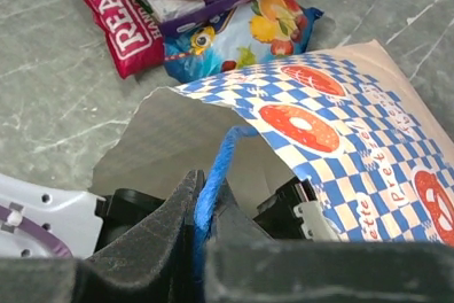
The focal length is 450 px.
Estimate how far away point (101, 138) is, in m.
0.578
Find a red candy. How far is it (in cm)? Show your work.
Location: (135, 43)
Edges: (101, 27), (140, 6)
Size in pixels = sqrt((140 - 101)^2 + (27 - 6)^2) = 44 px
Actual size ≈ 6.0 cm
Distance from the camera = focal length * actual size / size in pixels = 450 * 6.0 / 44 = 61.4 cm
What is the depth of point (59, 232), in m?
0.277
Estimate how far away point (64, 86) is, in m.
0.615
